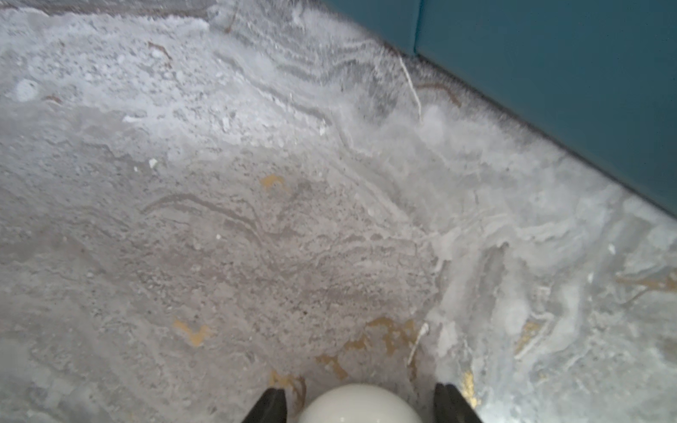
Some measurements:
Please tell me whether the spot at (438, 398) or the spot at (102, 71) is farther from the camera. Return JSON.
=> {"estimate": "spot at (102, 71)"}
Please tell me whether the spot at (286, 389) or the spot at (40, 71) is farther from the camera. Return JSON.
=> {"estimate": "spot at (40, 71)"}
Please tell me whether the spot at (219, 336) or the spot at (618, 112) is farther from the camera. Return JSON.
=> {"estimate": "spot at (219, 336)"}
The spot at (102, 71) to the spot at (40, 71), how far, in cm? Return JSON.
=> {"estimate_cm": 3.0}
what depth is the spot at (415, 169) at
In cm, please. Return JSON.
=> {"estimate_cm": 10.8}
Length of the straight line joining the spot at (618, 112) and the spot at (219, 336), in cm? Return JSON.
=> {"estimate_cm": 14.4}
